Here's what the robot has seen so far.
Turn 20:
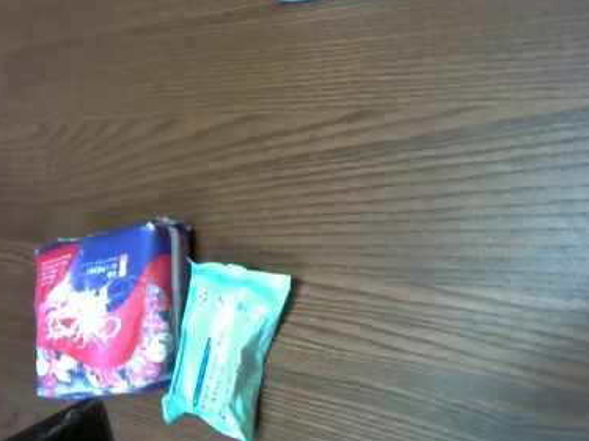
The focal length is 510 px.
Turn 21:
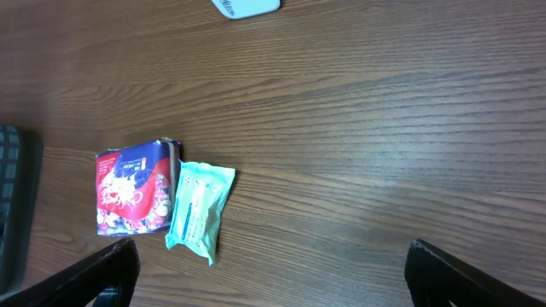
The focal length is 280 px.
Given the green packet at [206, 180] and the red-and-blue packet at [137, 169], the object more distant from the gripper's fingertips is the red-and-blue packet.
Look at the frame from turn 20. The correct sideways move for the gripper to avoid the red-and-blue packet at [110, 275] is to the right.
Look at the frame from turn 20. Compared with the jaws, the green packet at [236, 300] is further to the left in the image.
